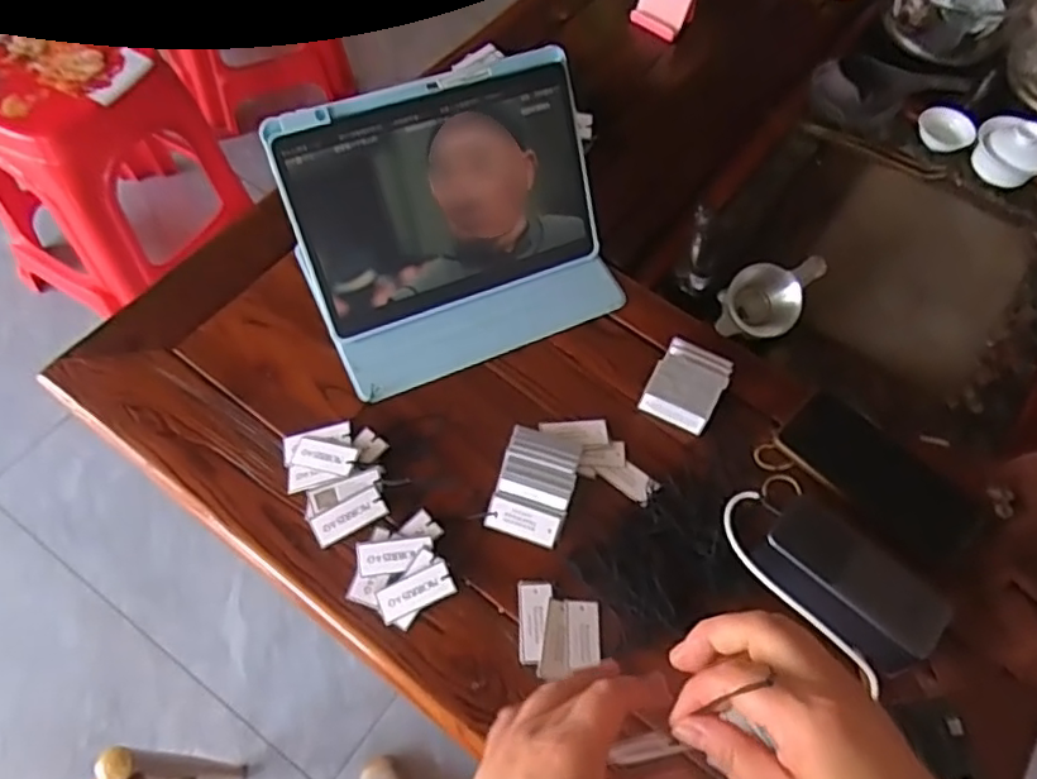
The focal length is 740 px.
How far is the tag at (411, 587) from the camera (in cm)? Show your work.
Edge pixels: (378, 610), (450, 573)
Actual span ~ 6.1 cm
Span in the image = sqrt((450 - 378)**2 + (610 - 573)**2) = 81 px
Depth = focal length * actual span / span in the image = 740 * 6.1 / 81 = 55.7 cm
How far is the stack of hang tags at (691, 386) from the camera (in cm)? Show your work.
Edge pixels: (703, 349), (668, 424)
Actual span ~ 7.3 cm
Span in the image = sqrt((703 - 668)**2 + (424 - 349)**2) = 83 px
Depth = focal length * actual span / span in the image = 740 * 7.3 / 83 = 65.1 cm
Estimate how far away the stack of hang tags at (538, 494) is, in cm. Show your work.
Edge pixels: (551, 433), (518, 539)
Actual span ~ 9.0 cm
Span in the image = sqrt((551 - 518)**2 + (539 - 433)**2) = 111 px
Depth = focal length * actual span / span in the image = 740 * 9.0 / 111 = 60.0 cm
